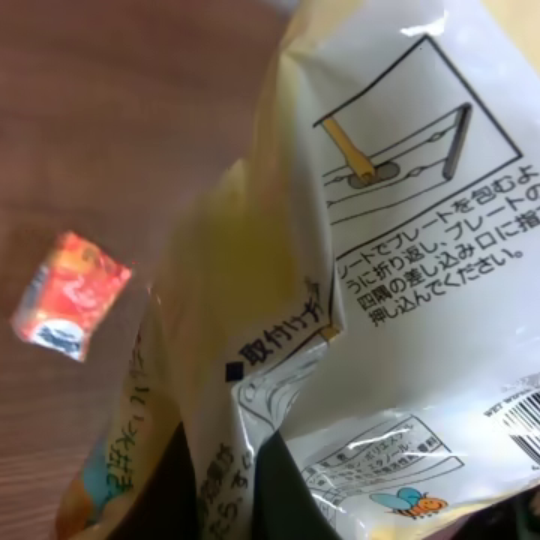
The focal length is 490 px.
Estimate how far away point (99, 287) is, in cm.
31.6
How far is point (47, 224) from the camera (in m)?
0.322
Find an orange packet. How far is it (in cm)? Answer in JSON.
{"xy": [80, 279], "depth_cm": 30.7}
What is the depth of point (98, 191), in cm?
33.7
